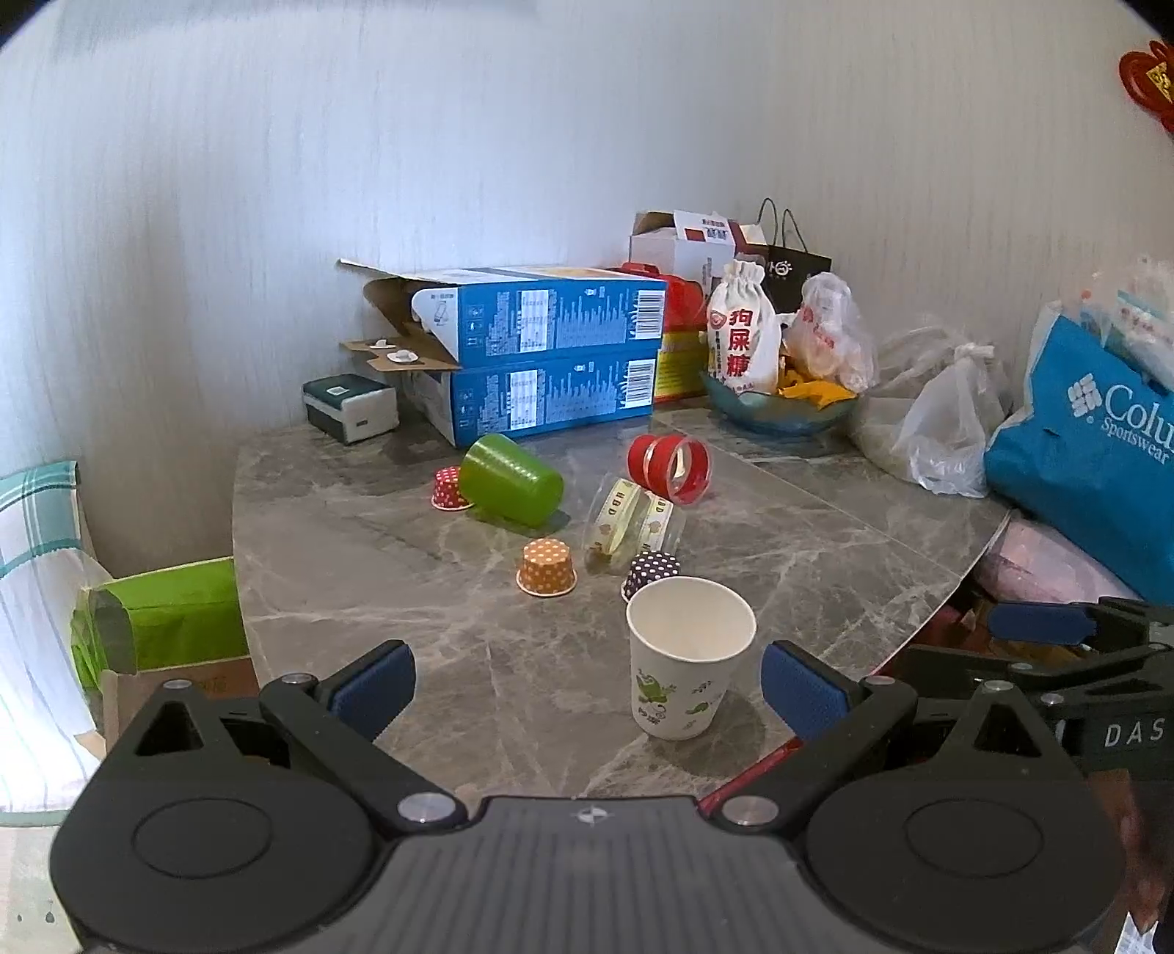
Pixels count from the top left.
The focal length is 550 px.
What is the position of the green cup in meters, measured from the camera along the axes x right, y down, z forward?
(-0.069, -0.039, 0.498)
